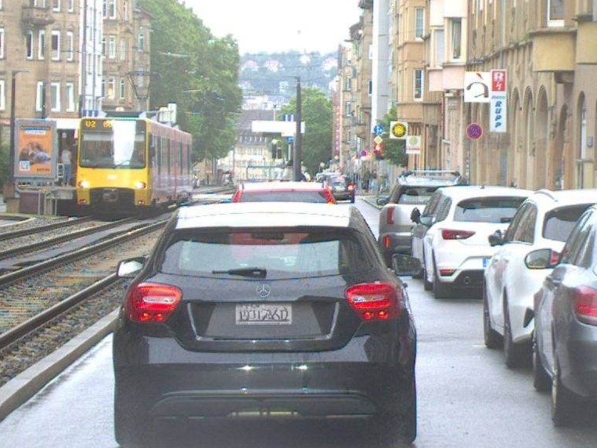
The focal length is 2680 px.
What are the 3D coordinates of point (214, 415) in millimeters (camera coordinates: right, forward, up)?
(-460, 14800, -1048)

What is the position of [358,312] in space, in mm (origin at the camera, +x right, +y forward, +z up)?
(335, 14903, -488)

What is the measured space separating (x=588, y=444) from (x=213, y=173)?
111 inches

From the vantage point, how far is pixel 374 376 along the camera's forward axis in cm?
1489

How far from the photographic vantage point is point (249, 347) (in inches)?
586

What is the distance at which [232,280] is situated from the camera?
1493cm

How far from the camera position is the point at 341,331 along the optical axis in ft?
48.9

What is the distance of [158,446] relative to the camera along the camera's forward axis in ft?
49.0

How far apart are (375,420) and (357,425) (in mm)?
474

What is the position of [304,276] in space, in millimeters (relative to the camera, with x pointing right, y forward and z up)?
(37, 14881, -287)

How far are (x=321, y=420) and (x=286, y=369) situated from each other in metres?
0.36

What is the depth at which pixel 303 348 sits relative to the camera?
14.9m

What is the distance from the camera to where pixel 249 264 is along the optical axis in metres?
14.8

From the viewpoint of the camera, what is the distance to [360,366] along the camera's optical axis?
14823 mm

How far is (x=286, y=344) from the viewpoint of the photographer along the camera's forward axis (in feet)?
48.7
